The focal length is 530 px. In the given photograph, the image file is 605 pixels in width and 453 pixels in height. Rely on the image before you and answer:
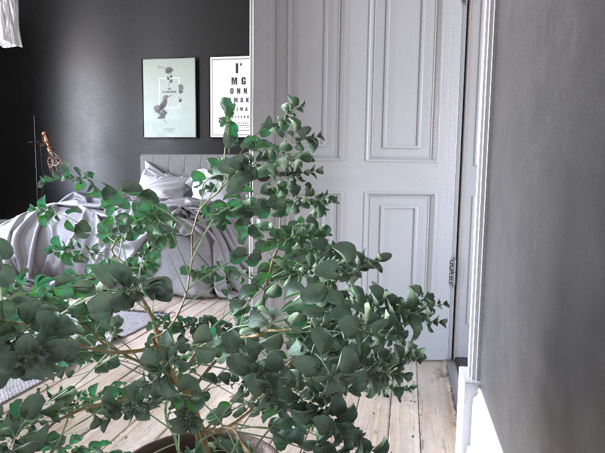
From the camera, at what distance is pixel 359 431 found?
2.16 feet

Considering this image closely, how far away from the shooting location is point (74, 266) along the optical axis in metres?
4.57

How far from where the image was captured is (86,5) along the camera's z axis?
7450mm

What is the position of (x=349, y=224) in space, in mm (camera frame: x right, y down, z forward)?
(245, -11, 2755)

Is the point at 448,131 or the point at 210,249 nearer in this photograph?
the point at 448,131

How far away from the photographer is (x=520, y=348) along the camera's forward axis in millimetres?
1099

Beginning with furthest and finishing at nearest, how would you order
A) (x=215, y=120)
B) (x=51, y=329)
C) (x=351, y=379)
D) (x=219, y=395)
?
(x=215, y=120) → (x=219, y=395) → (x=51, y=329) → (x=351, y=379)

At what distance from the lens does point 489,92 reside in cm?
159

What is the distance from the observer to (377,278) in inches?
111

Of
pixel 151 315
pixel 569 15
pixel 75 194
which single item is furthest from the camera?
pixel 75 194

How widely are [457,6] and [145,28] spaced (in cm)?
569

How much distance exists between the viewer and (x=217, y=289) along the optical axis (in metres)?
4.29

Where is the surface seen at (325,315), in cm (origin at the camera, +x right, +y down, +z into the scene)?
(3, 11, 63)

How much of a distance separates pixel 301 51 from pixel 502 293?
179cm

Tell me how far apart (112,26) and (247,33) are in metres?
1.95

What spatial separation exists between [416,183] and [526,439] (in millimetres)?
1857

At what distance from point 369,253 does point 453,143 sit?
713 mm

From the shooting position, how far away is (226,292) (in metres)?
1.12

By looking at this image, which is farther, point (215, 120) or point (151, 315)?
point (215, 120)

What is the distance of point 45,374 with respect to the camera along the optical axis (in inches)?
22.2

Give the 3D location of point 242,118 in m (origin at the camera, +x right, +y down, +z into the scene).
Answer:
(-0.80, -1.44, 7.10)

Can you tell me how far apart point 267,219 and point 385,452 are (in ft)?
6.60

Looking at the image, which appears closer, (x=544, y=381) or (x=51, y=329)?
(x=51, y=329)
